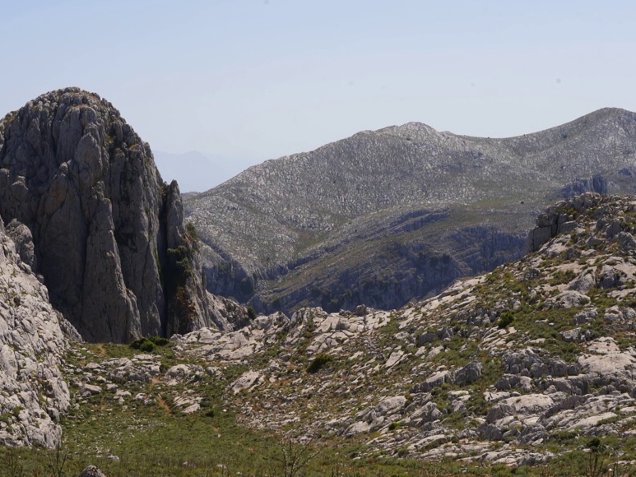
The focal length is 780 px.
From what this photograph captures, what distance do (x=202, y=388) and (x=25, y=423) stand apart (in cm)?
1826

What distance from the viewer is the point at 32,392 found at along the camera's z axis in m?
58.8

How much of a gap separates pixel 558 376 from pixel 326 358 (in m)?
22.8

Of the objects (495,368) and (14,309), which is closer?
(495,368)

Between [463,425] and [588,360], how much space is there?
10.1m

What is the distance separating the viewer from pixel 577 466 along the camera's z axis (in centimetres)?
3699

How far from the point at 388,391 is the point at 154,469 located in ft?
69.4

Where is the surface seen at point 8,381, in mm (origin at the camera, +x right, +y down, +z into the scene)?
(-21764, 10070, 56302)

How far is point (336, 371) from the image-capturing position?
65486 millimetres

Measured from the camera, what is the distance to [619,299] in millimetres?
57980

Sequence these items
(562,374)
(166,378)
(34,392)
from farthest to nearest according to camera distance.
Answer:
(166,378) > (34,392) > (562,374)

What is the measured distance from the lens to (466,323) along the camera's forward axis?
63.5 m

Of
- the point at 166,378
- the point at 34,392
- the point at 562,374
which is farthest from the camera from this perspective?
the point at 166,378

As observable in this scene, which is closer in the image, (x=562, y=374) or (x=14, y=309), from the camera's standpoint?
(x=562, y=374)

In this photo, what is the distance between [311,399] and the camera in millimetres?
61887

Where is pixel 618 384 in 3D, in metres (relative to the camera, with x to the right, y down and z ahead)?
(18.78, 9.14, 48.18)

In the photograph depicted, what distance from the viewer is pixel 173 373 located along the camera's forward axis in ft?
236

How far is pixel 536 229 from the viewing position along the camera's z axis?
257 feet

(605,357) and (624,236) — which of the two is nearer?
(605,357)

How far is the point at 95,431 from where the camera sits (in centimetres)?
5865

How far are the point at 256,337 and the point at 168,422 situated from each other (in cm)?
1927

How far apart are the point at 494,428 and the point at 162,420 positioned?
93.2 feet

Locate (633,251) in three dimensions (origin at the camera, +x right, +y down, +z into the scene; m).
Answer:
(26.39, 1.07, 64.29)
